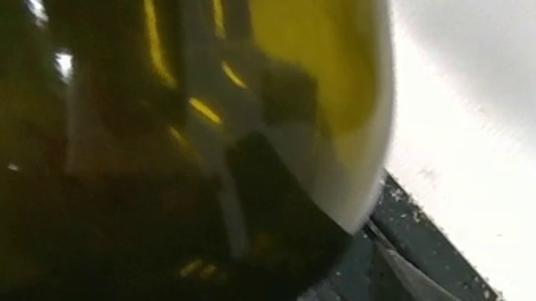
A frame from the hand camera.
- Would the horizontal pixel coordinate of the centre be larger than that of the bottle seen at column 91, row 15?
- yes
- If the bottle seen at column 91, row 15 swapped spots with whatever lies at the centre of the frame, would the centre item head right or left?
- left
